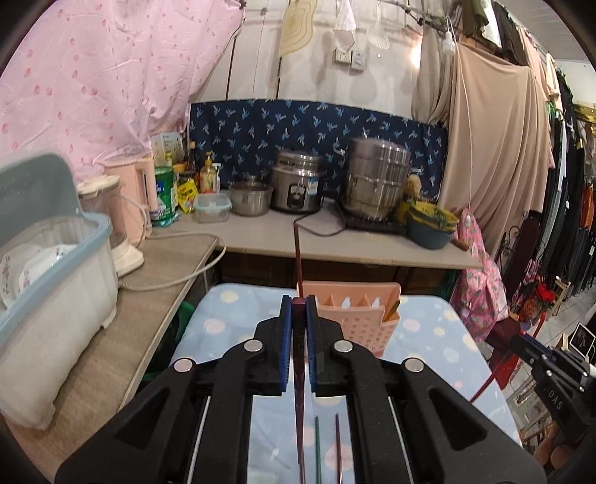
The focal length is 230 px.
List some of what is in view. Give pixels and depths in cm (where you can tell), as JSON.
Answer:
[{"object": "dark maroon chopstick", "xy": [300, 409]}, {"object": "pink slotted utensil basket", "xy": [357, 317], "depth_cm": 33.7}, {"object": "dish rack", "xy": [56, 282]}, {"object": "blender", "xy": [116, 208], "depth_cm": 46.5}, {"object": "green chopstick", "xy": [317, 447]}]

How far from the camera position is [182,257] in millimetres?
543

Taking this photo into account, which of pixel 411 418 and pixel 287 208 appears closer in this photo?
pixel 411 418

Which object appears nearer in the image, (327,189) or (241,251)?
(241,251)

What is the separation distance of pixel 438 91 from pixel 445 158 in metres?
0.411

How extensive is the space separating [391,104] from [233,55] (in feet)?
3.184

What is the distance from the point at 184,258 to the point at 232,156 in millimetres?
803

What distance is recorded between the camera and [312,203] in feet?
3.235

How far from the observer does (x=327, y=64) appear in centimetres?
100.2

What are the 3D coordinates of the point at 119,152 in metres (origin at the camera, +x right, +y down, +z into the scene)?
(-0.621, -0.308, 0.568)

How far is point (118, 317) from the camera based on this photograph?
0.321 m

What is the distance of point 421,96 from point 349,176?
797mm

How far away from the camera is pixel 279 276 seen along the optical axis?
86.3cm

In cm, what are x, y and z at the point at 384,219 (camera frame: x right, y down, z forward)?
(36.2, -9.3, 92.0)

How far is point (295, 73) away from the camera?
40.35 inches

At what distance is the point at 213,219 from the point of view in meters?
0.809

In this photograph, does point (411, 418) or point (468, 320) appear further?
point (468, 320)

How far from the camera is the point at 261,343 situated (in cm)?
7.6
